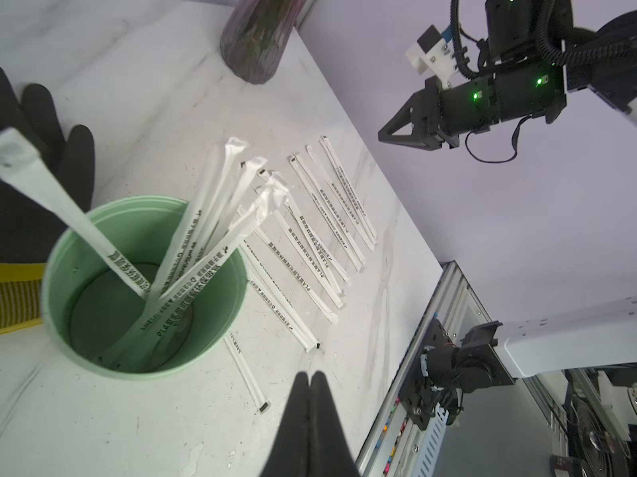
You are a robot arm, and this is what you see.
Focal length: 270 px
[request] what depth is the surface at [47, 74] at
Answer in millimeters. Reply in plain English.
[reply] That's 291mm.
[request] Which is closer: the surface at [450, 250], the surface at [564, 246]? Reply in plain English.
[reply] Looks like the surface at [564, 246].
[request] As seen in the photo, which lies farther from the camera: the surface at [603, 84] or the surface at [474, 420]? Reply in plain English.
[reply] Probably the surface at [474, 420].
